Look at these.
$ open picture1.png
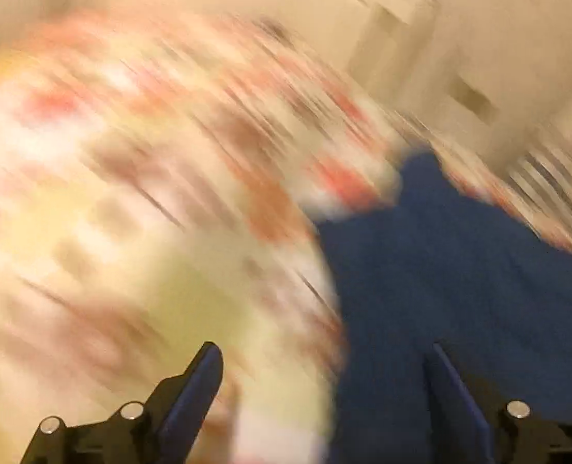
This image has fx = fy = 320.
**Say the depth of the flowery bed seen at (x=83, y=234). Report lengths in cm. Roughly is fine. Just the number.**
15

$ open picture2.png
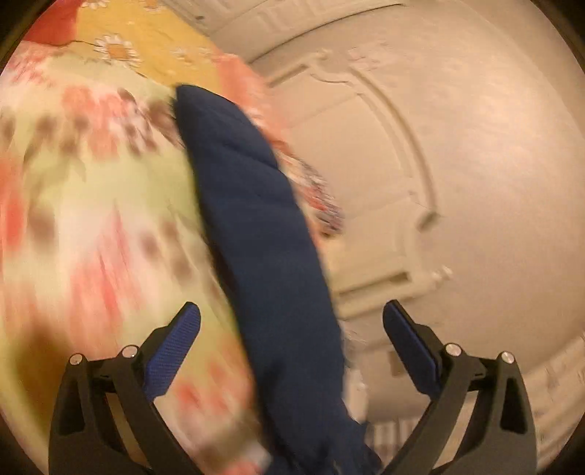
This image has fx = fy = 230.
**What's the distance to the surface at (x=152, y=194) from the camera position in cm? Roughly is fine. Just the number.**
13

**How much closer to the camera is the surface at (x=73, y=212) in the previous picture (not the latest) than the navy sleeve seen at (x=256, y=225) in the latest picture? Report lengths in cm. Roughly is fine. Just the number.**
4

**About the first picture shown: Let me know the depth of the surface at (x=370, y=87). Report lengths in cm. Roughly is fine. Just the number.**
111

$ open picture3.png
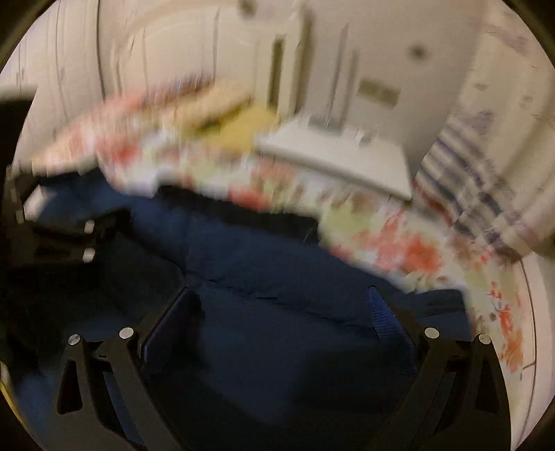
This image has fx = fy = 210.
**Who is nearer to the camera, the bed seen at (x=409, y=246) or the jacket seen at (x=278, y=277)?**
jacket

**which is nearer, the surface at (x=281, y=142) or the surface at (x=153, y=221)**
surface at (x=153, y=221)

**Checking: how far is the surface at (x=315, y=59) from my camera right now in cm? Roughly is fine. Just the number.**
70

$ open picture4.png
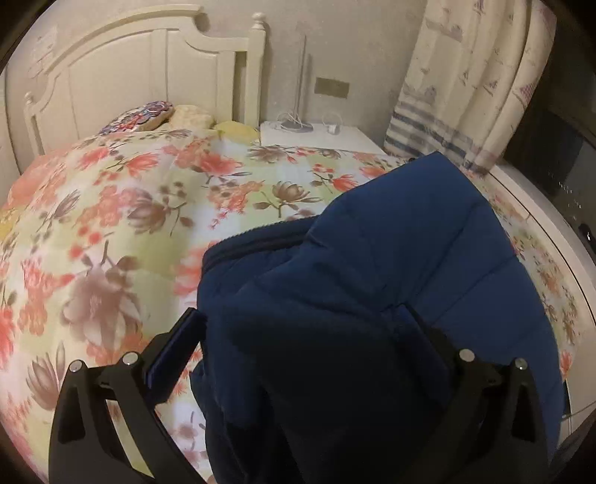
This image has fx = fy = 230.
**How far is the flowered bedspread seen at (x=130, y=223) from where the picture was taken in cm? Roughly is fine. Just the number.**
19

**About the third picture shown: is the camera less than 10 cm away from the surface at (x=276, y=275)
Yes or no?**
no

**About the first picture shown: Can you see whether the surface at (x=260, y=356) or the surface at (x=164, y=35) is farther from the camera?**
surface at (x=164, y=35)

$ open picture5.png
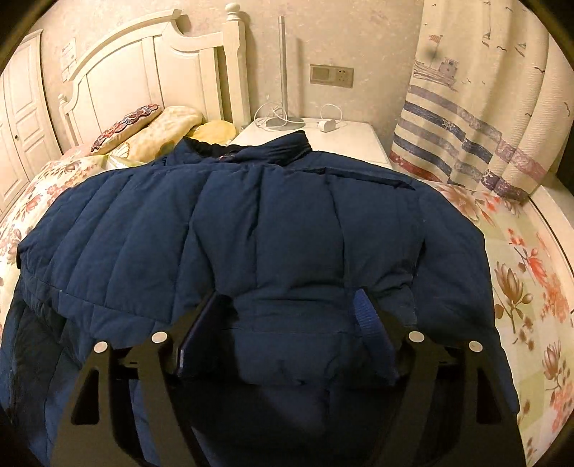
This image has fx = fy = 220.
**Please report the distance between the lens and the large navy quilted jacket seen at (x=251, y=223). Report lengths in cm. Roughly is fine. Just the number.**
13

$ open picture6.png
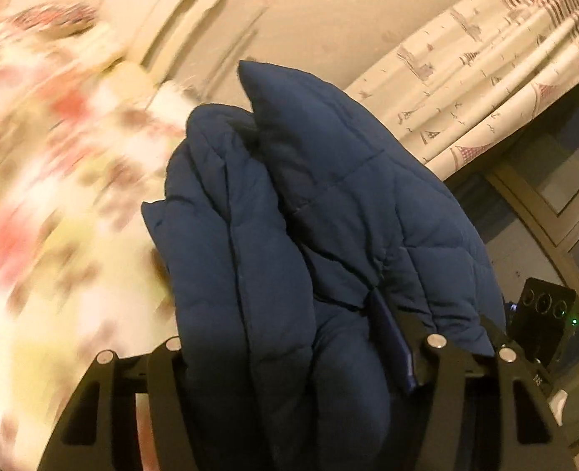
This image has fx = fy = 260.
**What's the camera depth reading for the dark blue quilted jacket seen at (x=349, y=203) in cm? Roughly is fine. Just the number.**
10

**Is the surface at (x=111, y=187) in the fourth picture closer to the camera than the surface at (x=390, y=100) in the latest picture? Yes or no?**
yes

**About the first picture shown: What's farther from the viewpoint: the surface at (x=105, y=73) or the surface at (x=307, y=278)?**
surface at (x=105, y=73)

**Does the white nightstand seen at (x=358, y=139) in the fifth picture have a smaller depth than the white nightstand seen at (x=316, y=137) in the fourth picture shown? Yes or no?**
yes

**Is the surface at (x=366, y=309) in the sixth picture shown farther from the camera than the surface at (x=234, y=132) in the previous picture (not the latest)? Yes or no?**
no

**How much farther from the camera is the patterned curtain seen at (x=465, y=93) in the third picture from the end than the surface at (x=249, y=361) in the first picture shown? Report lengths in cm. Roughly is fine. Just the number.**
38

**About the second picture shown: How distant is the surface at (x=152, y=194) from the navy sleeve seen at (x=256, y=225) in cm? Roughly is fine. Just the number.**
9

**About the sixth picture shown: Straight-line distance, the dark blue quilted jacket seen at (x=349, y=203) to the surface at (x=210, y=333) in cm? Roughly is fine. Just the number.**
7

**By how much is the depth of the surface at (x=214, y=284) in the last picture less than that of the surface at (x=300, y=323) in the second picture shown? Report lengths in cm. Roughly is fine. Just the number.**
10

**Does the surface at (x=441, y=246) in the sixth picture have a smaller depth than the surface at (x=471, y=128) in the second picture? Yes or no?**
yes

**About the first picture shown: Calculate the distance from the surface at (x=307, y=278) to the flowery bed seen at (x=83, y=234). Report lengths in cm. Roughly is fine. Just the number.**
14

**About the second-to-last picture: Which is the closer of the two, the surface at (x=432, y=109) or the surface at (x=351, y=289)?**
surface at (x=351, y=289)

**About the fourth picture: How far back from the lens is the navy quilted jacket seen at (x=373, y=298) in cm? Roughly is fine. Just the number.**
11

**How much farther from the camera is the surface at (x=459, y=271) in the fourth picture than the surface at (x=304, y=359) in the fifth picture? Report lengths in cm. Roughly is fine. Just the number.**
3

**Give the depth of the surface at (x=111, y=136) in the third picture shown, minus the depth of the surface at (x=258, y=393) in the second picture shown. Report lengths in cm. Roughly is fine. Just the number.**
17

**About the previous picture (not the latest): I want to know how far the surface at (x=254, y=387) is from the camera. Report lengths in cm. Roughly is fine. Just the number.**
8

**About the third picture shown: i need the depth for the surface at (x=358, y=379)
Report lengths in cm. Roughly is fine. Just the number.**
9

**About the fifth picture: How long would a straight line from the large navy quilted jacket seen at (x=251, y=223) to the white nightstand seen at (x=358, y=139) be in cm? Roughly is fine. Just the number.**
70

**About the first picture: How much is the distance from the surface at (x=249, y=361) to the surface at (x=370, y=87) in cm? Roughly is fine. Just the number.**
119

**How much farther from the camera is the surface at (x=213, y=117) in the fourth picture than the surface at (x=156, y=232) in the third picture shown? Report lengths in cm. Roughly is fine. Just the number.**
73

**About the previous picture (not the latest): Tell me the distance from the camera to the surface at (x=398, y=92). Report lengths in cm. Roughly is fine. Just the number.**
69

